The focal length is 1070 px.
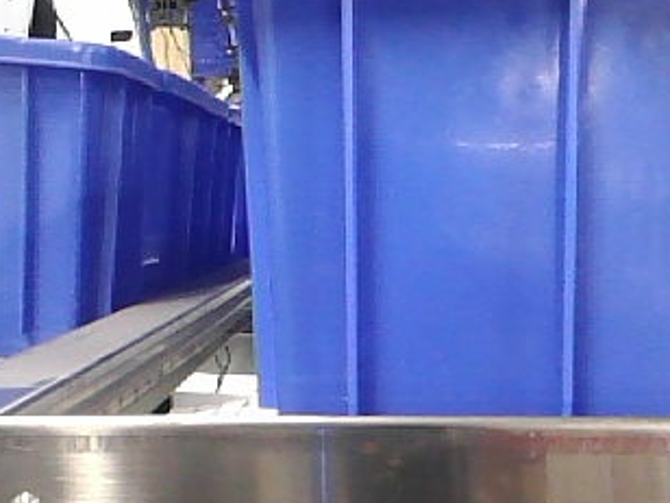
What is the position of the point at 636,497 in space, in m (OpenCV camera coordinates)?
(0.086, 0.071, 0.309)

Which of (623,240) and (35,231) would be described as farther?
(35,231)

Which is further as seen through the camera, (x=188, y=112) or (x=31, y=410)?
(x=188, y=112)

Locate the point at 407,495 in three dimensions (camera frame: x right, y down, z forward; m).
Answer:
(0.022, 0.072, 0.317)

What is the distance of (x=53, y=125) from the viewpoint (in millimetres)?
578

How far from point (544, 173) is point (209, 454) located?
133 millimetres

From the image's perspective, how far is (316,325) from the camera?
0.344 metres

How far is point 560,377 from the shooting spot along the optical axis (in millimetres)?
336

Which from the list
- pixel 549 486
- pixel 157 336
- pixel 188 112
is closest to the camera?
pixel 549 486

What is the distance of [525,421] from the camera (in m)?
0.314

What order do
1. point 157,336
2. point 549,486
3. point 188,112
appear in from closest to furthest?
point 549,486 < point 157,336 < point 188,112

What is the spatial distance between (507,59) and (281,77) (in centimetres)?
6.8

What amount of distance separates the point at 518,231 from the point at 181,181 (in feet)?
1.549

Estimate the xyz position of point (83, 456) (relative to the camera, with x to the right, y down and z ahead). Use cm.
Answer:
(-7.7, 6.2, 32.6)

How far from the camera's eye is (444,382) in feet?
1.120

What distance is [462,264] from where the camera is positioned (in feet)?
1.103

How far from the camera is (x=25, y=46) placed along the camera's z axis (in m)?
0.564

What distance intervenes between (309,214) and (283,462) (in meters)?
0.078

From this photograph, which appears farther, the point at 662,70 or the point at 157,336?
the point at 157,336

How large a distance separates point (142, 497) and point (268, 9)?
15.3 centimetres

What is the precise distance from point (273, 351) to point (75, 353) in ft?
0.534

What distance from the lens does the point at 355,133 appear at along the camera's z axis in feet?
1.093

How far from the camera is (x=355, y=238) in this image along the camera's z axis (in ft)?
1.102
